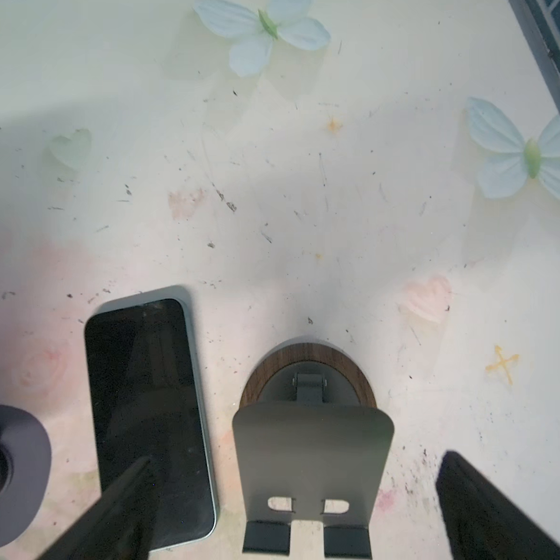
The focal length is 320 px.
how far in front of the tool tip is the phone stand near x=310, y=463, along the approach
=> About 0.037 m along the axis.
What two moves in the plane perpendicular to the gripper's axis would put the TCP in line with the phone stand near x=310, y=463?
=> It's 0.009 m to the right and 0.048 m down.
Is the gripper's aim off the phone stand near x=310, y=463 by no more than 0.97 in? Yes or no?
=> no
